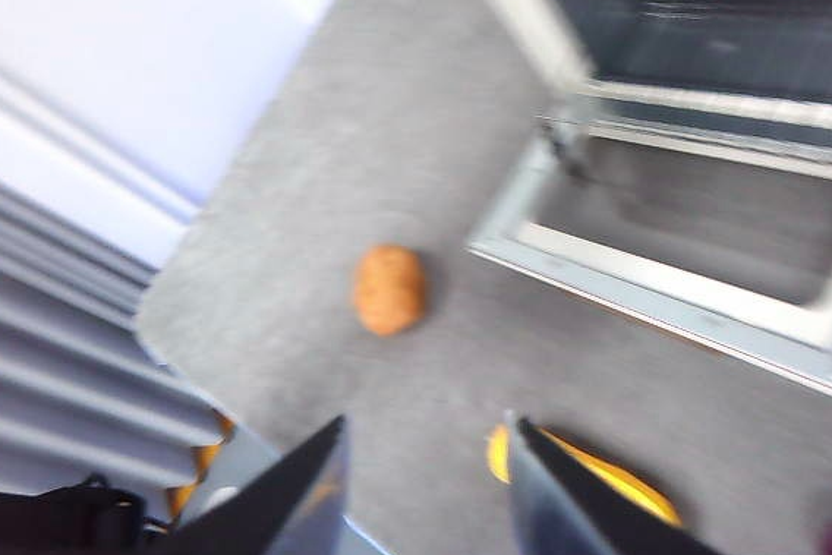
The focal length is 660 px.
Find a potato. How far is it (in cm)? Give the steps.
Location: (390, 289)
Endpoints: (387, 335), (398, 246)
Span in the image = √((398 − 387)² + (335 − 246)²) = 90 px
True span ≈ 8.1 cm
Distance from the camera = focal length × true span ÷ span in the image = 660 × 8.1 ÷ 90 = 59.4 cm
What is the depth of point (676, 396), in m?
0.45
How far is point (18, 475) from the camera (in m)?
1.53
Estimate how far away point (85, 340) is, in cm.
155.6
